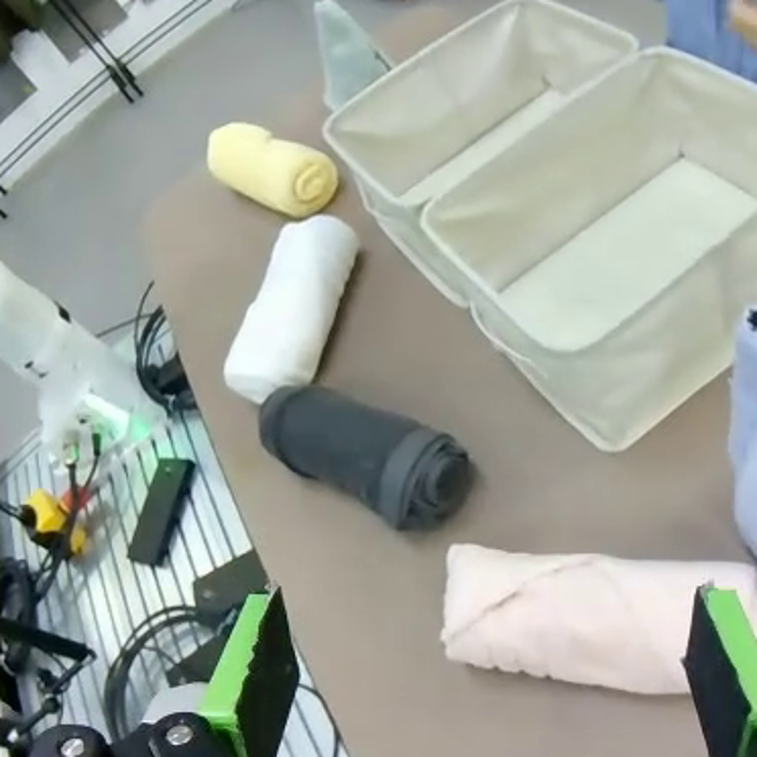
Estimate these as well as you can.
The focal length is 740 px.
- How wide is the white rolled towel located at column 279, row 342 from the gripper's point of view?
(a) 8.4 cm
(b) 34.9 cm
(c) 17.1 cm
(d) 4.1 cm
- (a) 8.4 cm
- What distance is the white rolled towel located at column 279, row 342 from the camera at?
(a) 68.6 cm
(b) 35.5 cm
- (a) 68.6 cm
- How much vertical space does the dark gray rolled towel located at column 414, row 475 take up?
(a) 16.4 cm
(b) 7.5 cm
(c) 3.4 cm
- (b) 7.5 cm
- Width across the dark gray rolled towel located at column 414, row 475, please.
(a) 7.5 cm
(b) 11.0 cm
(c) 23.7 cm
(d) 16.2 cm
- (a) 7.5 cm
